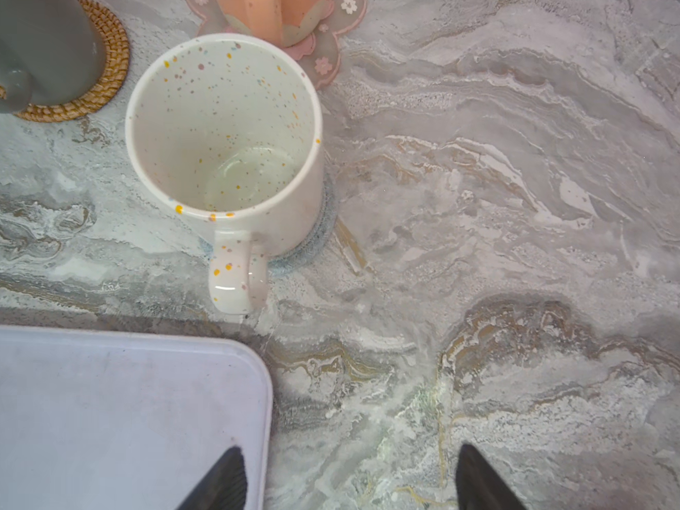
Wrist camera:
- depth to the point at (488, 314): 0.250 metres
- front-most of the point at (424, 200), the point at (127, 478): The point at (127, 478)
- the point at (357, 314) camera range: 0.245 metres
- the point at (39, 341) z distance from camera: 0.227 metres
- the point at (171, 446) distance to camera: 0.215 metres
- measured depth of the point at (367, 23): 0.311 metres
